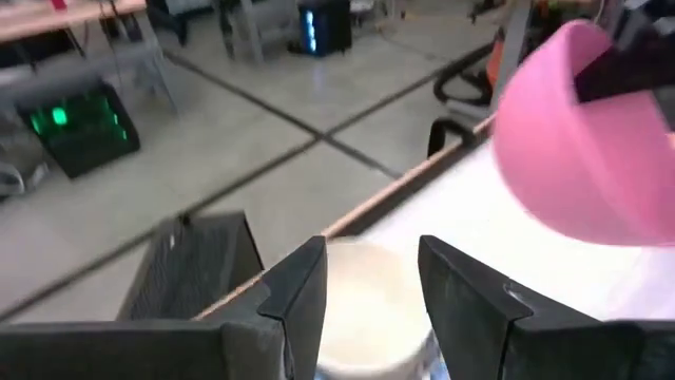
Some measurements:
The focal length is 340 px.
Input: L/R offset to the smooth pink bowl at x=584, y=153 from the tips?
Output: Right 0.117 m
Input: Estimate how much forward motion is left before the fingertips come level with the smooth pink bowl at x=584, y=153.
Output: 0.077 m
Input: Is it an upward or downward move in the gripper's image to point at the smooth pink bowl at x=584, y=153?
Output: Up
